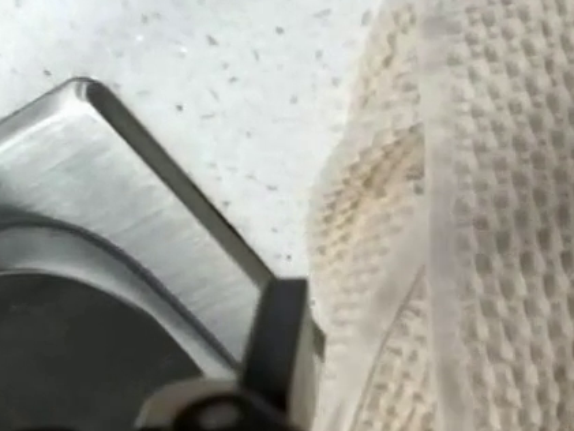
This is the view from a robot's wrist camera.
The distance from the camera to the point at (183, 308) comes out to 13.0 inches.
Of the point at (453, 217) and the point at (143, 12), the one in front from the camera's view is the point at (453, 217).
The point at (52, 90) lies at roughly 11.9 inches from the camera.
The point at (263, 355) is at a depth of 5.3 inches.
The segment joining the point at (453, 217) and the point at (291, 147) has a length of 4.0 inches.
